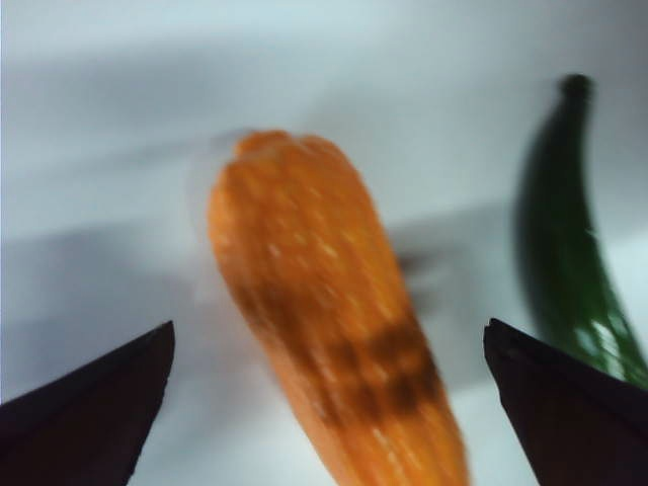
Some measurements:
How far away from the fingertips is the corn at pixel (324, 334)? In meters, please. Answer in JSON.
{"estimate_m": 0.009}
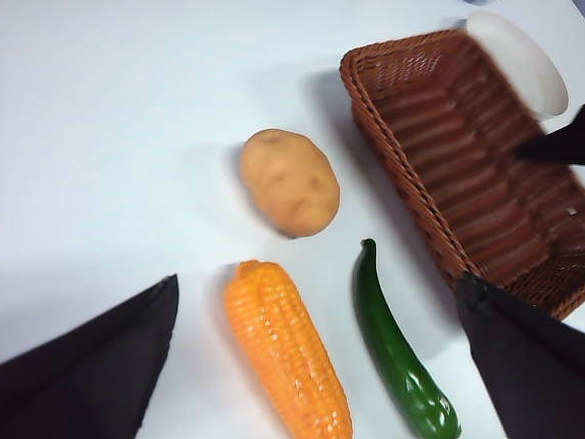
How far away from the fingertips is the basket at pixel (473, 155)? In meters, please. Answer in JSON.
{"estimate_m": 0.420}
